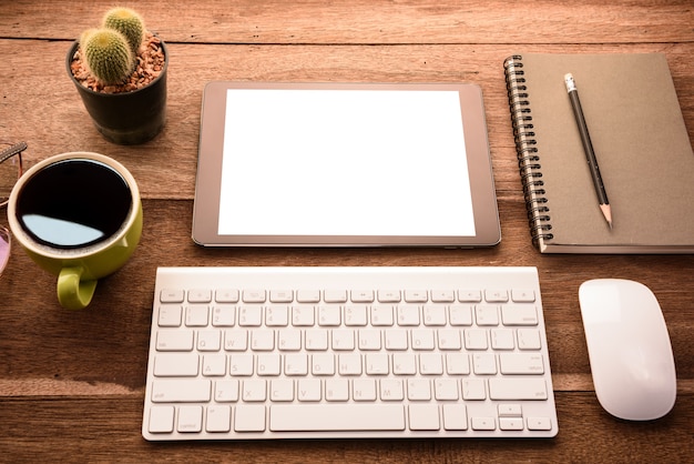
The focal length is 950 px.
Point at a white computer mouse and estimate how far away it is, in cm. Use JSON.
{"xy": [628, 349], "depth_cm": 66.3}
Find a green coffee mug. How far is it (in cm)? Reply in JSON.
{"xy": [77, 220], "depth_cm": 64.5}
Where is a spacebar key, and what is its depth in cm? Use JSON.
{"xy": [336, 417], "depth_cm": 65.1}
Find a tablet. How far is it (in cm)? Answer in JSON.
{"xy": [344, 165], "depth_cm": 73.7}
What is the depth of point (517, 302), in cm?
69.4
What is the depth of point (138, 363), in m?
0.668
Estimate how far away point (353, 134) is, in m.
0.751
